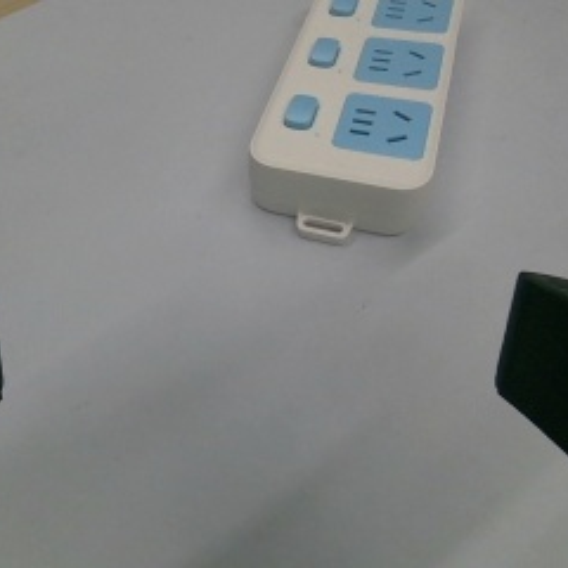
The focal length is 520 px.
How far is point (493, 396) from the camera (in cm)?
17.0
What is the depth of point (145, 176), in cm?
24.4
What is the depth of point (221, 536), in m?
0.155
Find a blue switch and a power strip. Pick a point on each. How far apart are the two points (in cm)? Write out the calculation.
Blue switch: at (304, 107), depth: about 21.2 cm
Power strip: at (349, 133), depth: about 20.3 cm
Difference in the image plane: about 2.1 cm
Depth difference = 21.2 - 20.3 = 0.9 cm
Total distance = sqrt(difference in the image plane^2 + depth difference^2) = sqrt(2.1^2 + 0.9^2) = 2.3 cm
